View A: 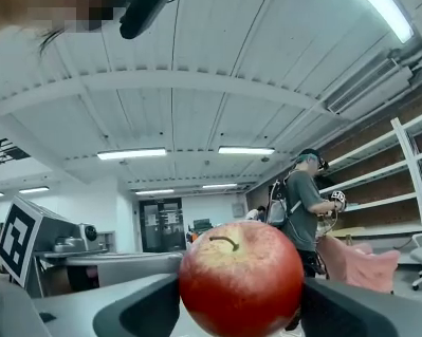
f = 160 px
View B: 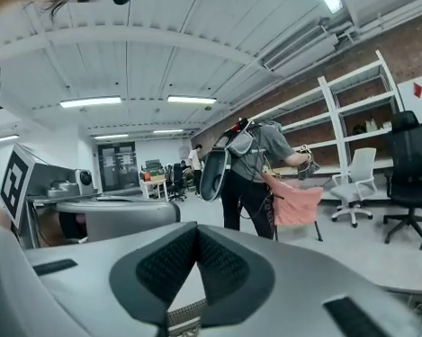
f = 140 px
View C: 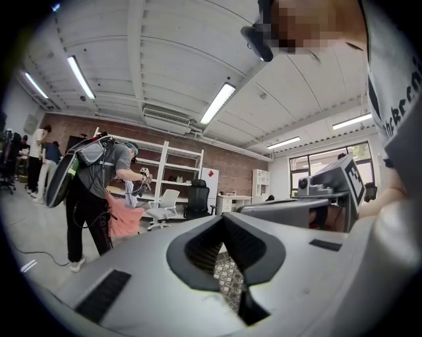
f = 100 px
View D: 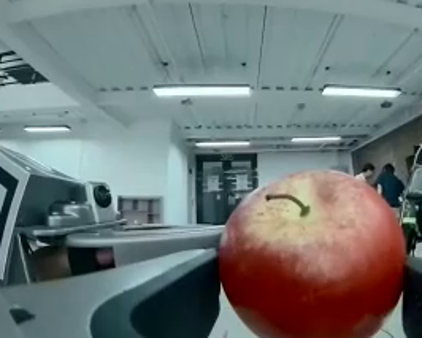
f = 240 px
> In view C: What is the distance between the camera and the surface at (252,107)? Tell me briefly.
It's about 1.9 meters away.
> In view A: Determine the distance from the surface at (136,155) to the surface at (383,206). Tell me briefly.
It comes to 4.0 meters.
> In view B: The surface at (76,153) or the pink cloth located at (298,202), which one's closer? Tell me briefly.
The pink cloth located at (298,202) is closest.
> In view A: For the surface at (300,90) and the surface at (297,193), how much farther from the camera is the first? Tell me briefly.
Close to 1.0 meters.
